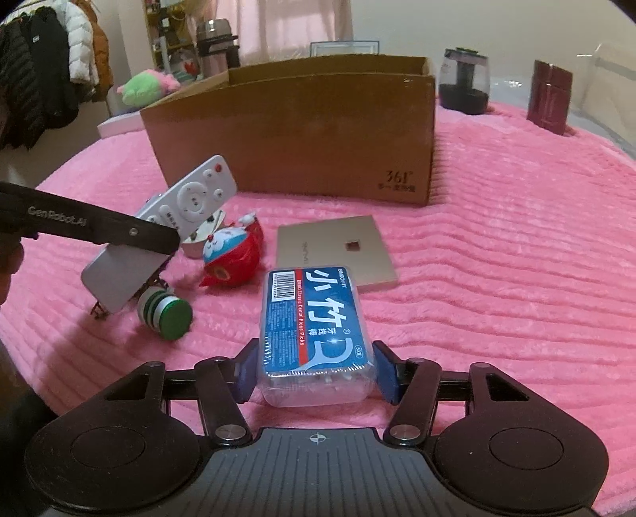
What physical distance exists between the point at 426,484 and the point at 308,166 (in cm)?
28.6

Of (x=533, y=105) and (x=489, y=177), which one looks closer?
(x=489, y=177)

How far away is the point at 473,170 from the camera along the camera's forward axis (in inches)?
12.98

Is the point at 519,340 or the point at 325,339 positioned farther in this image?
the point at 519,340

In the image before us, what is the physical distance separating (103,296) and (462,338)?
22.8cm

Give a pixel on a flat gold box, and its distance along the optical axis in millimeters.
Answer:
[338, 249], 238 millimeters

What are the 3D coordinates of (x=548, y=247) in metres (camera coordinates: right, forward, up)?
(0.227, 0.226, 0.026)

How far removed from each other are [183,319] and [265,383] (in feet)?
0.357

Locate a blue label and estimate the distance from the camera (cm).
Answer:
(314, 330), 13.2 cm

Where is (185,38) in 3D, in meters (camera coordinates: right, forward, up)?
(-1.073, 1.676, 1.927)

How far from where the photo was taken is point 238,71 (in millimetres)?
409

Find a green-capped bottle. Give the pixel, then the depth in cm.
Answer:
(165,308), 18.1 cm

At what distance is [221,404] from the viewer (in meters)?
0.069

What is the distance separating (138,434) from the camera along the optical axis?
50 millimetres

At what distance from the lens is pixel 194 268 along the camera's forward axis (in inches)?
9.73

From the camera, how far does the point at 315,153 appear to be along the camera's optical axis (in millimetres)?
273

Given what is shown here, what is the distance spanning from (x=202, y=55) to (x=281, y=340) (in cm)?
87.8

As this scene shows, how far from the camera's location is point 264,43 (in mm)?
1720

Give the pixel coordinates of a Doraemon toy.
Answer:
(231, 259)

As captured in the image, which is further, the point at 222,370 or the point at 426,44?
the point at 426,44

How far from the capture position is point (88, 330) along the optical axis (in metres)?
0.204
